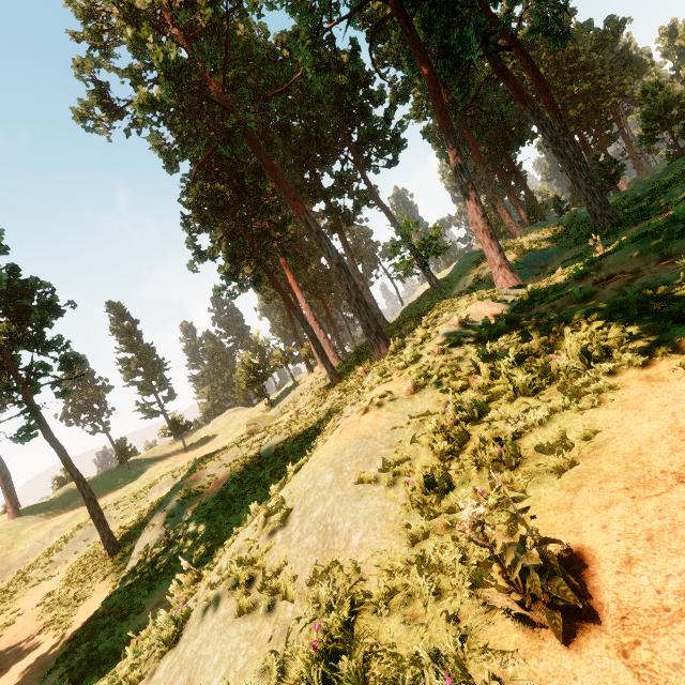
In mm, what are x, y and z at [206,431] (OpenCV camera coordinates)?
(-20358, 13332, 51094)

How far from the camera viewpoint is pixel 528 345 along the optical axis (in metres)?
5.85

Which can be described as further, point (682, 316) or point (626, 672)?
point (682, 316)

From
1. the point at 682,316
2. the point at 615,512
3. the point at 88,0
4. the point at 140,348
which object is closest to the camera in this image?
the point at 615,512

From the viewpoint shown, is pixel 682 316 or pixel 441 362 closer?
pixel 682 316

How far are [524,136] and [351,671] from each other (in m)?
57.6

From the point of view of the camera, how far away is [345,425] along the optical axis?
630 cm

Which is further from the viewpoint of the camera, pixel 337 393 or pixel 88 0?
pixel 88 0

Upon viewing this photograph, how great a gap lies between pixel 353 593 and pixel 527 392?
3163 millimetres

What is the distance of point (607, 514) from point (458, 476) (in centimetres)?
145

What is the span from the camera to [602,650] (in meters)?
1.73

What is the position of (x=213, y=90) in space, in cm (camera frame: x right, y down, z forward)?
(-863, -1686, 2291)

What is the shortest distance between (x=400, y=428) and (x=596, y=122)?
60958 millimetres

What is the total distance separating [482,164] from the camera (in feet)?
128

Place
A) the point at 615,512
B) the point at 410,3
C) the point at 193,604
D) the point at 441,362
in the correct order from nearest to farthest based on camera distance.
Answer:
the point at 615,512
the point at 193,604
the point at 441,362
the point at 410,3

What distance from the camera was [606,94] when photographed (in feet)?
153

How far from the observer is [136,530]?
22.7 metres

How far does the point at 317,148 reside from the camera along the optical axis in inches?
1282

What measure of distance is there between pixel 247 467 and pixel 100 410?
5543 centimetres

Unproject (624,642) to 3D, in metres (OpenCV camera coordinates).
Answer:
(1.40, 1.49, 1.70)

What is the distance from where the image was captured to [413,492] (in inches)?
146

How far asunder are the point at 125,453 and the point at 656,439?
5248cm

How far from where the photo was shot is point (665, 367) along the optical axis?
3668 mm
